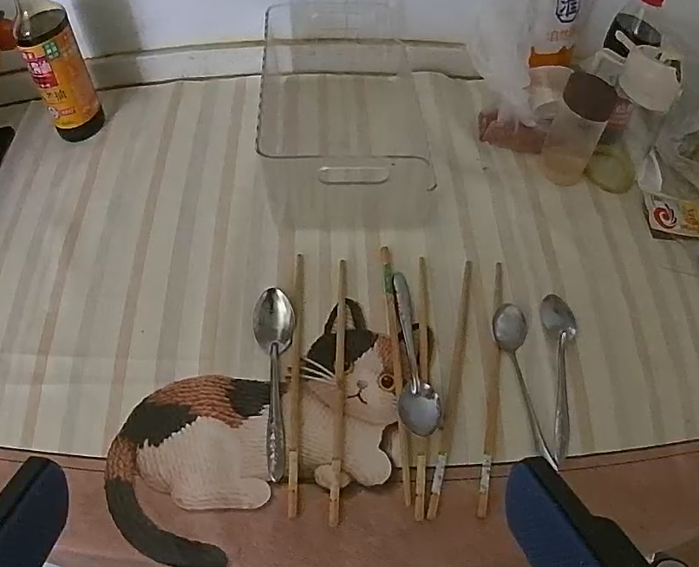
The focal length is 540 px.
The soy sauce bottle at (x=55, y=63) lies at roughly 20 in from the camera.
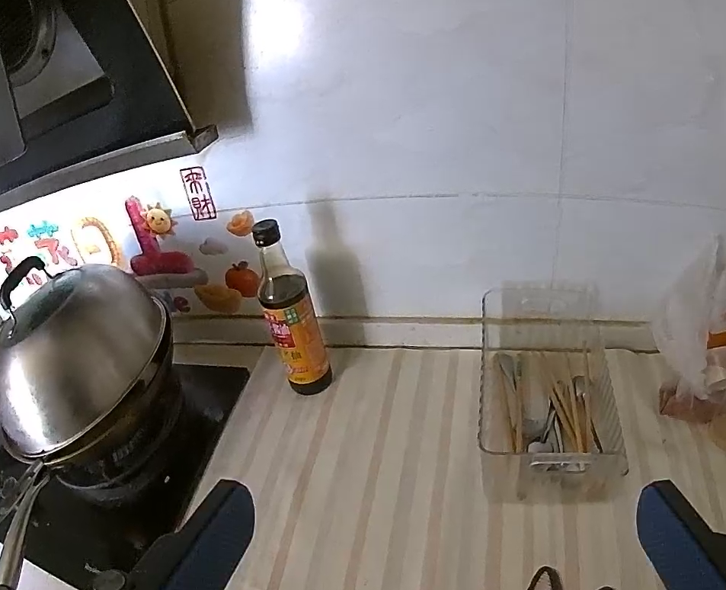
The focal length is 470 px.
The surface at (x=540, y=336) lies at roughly 26 in from the camera.
